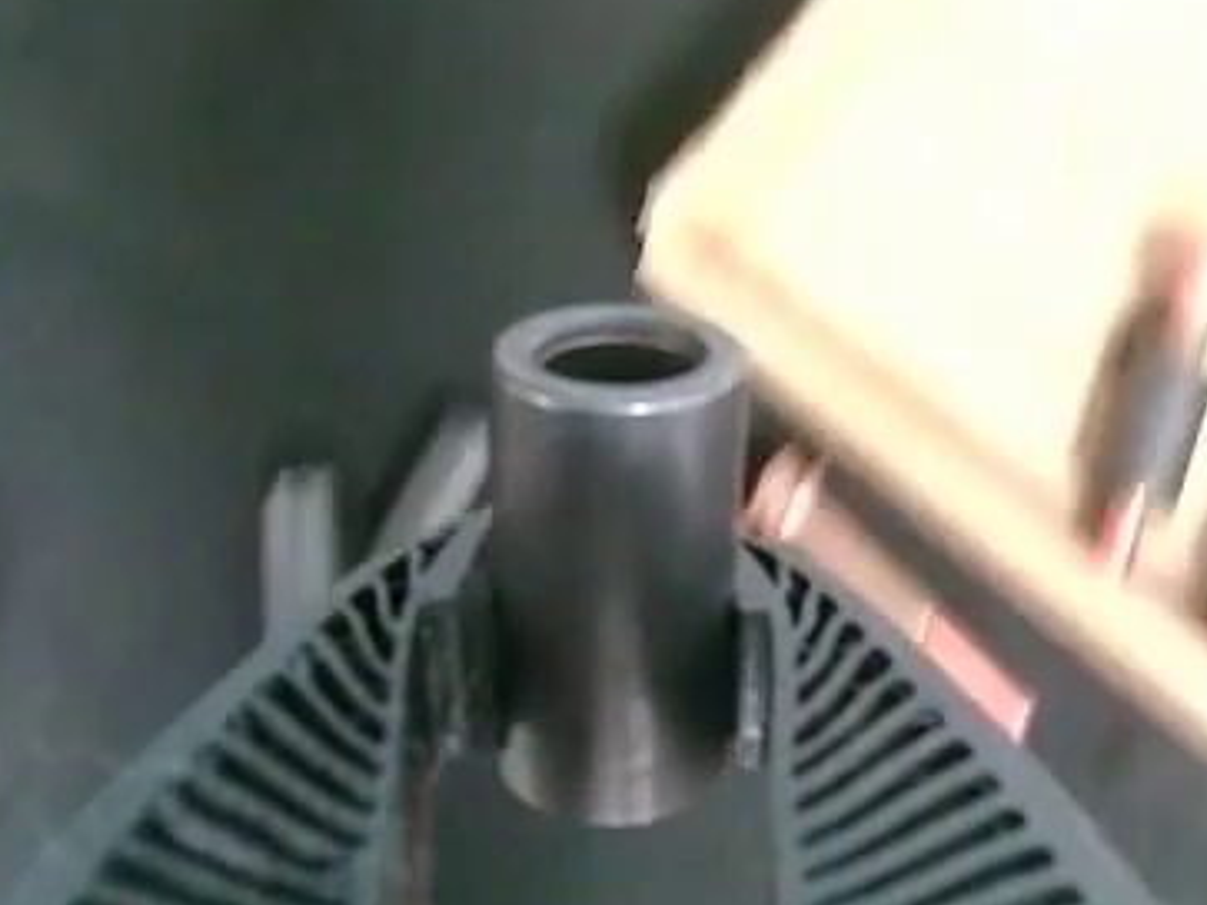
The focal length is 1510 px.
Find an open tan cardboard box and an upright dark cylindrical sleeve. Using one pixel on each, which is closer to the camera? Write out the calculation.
Open tan cardboard box: at (1085, 18), depth: about 34.8 cm
Upright dark cylindrical sleeve: at (613, 430), depth: about 11.4 cm
Depths: 11.4 < 34.8
Closer to the camera: upright dark cylindrical sleeve
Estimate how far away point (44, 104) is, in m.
0.381
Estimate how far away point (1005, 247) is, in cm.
33.7
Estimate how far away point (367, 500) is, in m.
0.348
